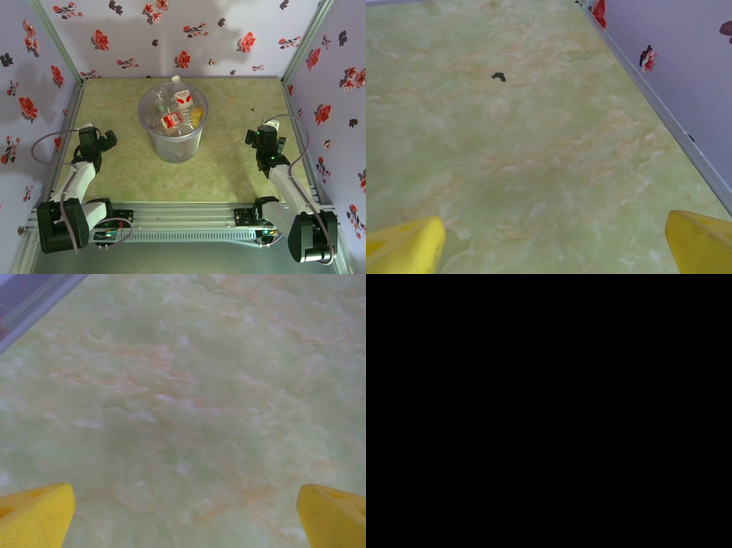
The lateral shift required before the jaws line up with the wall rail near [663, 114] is 16.3 centimeters right.
